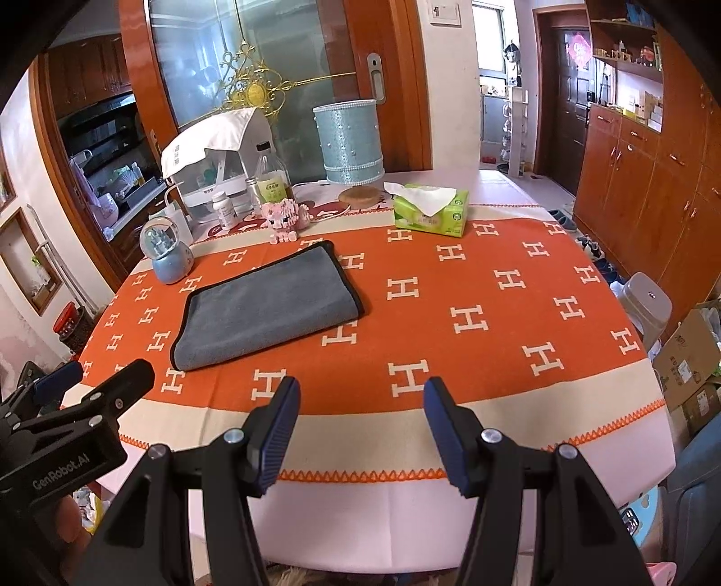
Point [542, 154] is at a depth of 2274 mm.
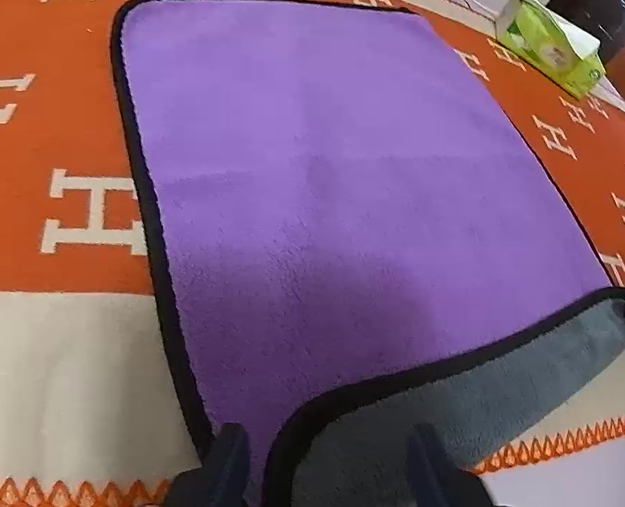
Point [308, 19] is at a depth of 298 mm.
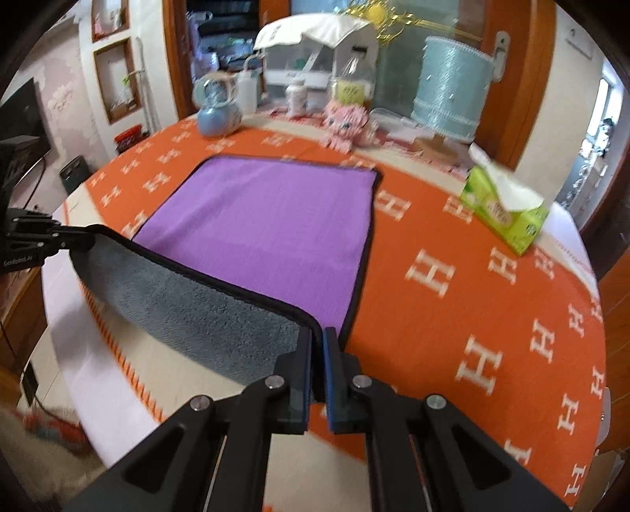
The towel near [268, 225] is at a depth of 260 mm.
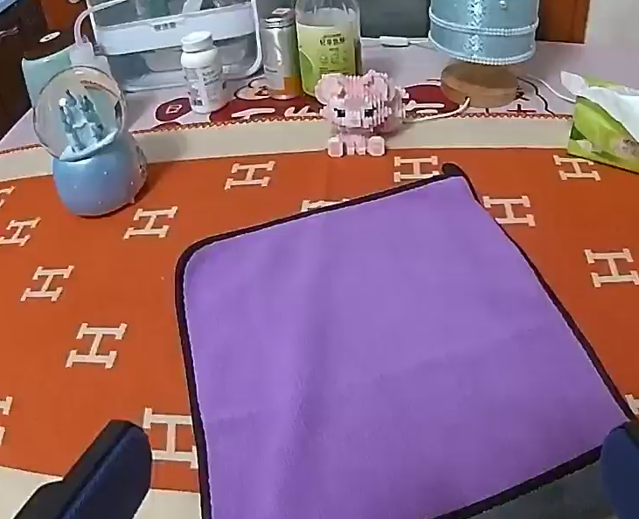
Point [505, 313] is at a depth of 393 mm.
